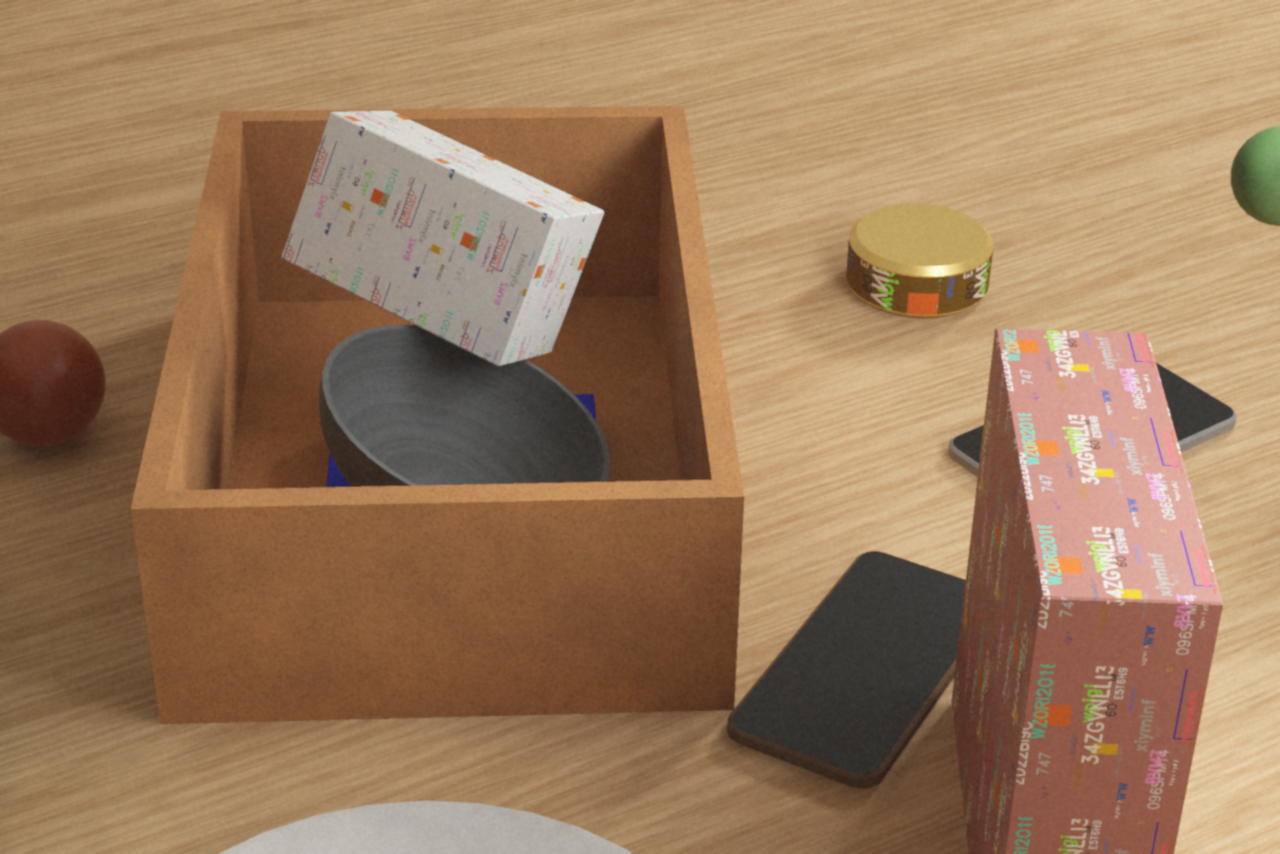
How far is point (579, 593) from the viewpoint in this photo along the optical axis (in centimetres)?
100.0

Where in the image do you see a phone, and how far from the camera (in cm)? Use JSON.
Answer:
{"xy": [858, 672], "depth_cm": 105.3}

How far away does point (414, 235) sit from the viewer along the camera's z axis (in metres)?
1.124

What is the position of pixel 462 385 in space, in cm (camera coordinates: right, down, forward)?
(-9.0, -2.1, 115.5)

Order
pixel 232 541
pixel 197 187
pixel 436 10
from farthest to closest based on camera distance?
pixel 436 10 > pixel 197 187 > pixel 232 541

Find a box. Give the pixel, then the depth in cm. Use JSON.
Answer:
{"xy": [441, 235], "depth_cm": 111.8}

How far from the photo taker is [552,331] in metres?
1.162

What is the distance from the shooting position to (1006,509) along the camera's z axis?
34.79 inches

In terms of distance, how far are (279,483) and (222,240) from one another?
129 mm

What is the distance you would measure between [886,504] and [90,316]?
1.576ft

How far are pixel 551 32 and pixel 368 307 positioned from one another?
40.8 cm

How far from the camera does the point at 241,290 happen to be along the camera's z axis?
4.104ft

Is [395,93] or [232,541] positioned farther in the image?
[395,93]

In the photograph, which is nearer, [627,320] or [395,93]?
[627,320]

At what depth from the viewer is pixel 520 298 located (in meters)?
1.107

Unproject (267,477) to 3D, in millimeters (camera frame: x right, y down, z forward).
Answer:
(-194, 26, 1186)

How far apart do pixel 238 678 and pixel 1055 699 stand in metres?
0.386

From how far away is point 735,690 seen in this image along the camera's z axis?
3.458 ft

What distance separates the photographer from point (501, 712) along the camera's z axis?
1036 mm
